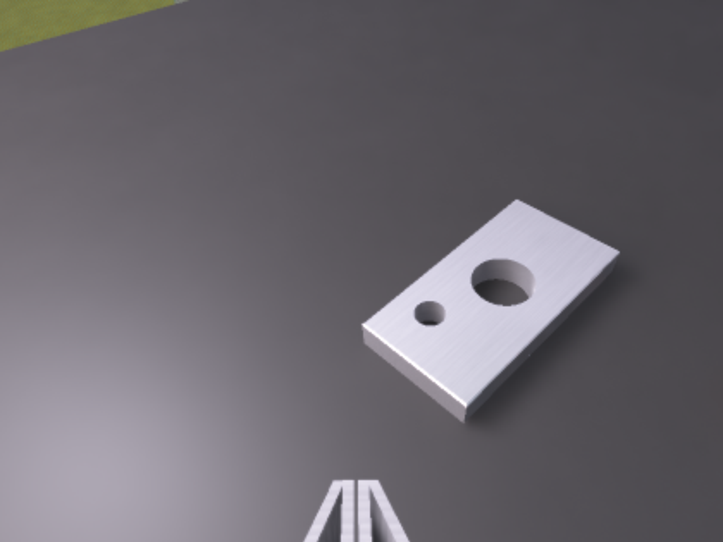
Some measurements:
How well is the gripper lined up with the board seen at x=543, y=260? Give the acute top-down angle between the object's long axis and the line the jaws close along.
Roughly 43 deg
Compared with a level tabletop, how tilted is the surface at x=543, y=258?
Roughly 0 deg
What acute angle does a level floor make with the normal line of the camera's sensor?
Roughly 47 deg
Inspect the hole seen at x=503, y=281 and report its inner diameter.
Roughly 2.2 cm
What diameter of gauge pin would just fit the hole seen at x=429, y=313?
Roughly 1.1 cm
